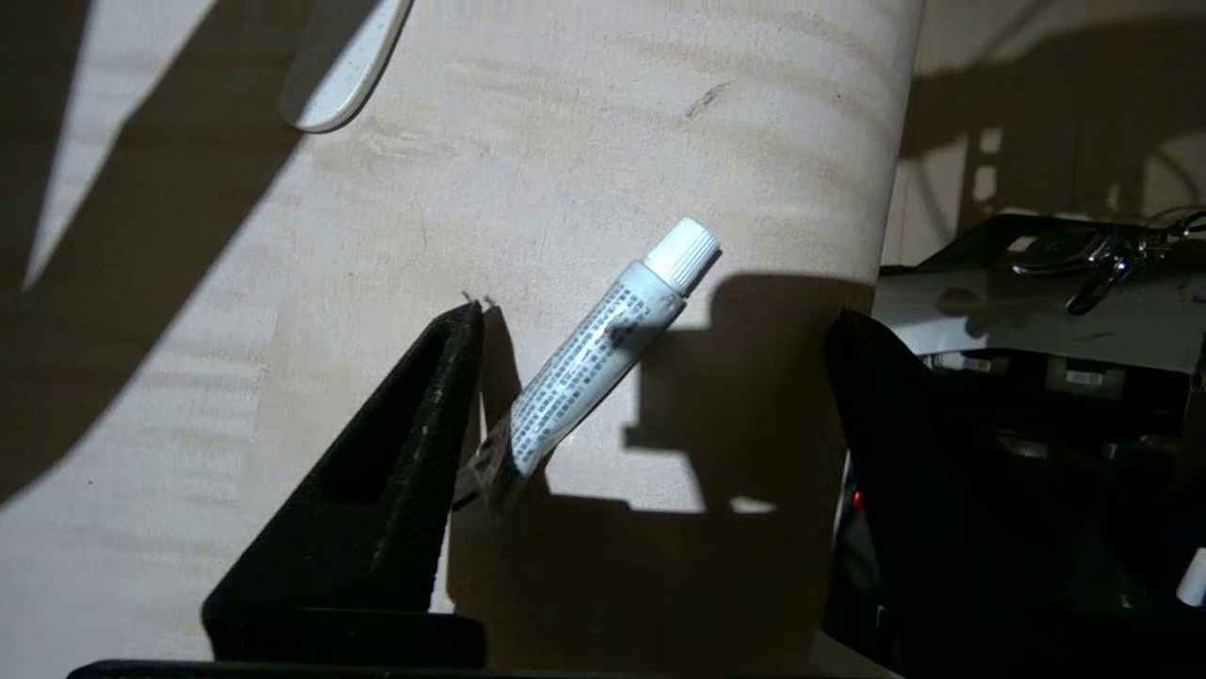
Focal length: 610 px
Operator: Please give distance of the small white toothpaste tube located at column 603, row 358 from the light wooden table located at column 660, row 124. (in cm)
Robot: 5.1 cm
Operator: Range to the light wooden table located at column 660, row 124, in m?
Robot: 0.127 m
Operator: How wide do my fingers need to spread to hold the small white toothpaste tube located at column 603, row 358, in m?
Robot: 0.014 m
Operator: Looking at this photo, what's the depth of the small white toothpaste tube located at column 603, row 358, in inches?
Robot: 4.6 in
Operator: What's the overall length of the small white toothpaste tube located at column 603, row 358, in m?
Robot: 0.073 m
